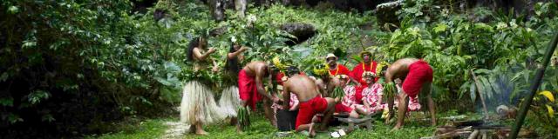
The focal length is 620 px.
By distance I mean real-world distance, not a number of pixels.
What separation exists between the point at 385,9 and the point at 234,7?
4.84 metres

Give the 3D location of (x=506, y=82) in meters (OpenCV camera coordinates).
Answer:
(2.48, 0.15, 6.71)

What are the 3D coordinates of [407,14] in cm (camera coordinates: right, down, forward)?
(203, -87, 974)

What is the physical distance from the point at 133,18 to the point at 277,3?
541 cm

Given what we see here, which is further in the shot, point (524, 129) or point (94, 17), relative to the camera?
point (94, 17)

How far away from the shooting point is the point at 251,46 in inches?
347

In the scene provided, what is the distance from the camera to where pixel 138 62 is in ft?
22.7

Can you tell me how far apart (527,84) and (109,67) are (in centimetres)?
422

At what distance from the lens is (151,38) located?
9812 millimetres

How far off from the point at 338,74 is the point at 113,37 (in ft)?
9.05

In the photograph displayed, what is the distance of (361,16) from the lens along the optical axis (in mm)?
15891

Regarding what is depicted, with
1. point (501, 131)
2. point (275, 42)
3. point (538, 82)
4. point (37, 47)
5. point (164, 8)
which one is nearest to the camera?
point (538, 82)

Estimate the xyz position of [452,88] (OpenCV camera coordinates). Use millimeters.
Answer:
(2133, 231, 7605)

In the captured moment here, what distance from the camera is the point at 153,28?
32.7 ft

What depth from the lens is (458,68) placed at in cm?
743

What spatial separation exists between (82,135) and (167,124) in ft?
4.10

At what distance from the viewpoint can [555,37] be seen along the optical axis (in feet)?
4.28

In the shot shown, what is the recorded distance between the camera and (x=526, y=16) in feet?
31.4

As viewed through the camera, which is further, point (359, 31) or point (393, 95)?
point (359, 31)

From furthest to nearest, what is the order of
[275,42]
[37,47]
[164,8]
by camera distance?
1. [164,8]
2. [275,42]
3. [37,47]

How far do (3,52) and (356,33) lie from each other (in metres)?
7.38

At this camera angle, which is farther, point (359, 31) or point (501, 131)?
point (359, 31)

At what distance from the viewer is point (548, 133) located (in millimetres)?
4766
